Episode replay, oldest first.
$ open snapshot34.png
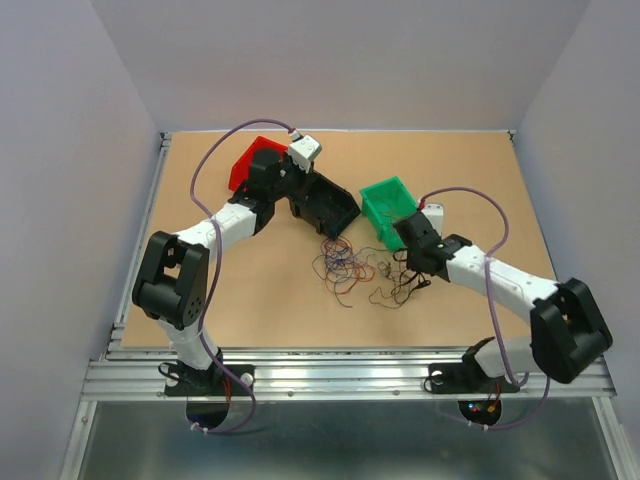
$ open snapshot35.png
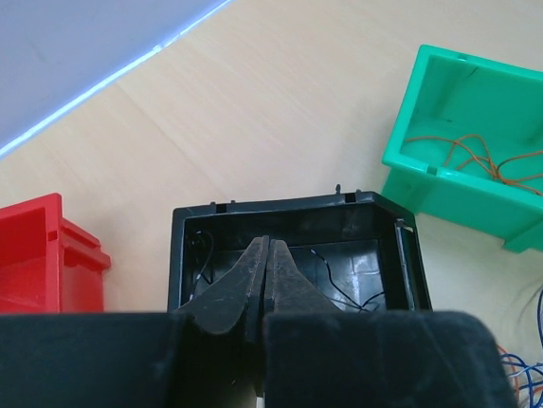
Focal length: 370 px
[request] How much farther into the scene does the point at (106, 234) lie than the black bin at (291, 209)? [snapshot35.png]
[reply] About 0.090 m
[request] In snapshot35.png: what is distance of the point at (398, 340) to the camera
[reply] About 0.032 m
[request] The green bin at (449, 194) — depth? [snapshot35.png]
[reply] About 0.271 m
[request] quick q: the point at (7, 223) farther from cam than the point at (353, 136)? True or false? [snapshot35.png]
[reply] False
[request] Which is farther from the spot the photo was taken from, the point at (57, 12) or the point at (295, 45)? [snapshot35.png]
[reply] The point at (295, 45)
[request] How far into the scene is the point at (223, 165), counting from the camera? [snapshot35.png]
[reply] About 0.360 m
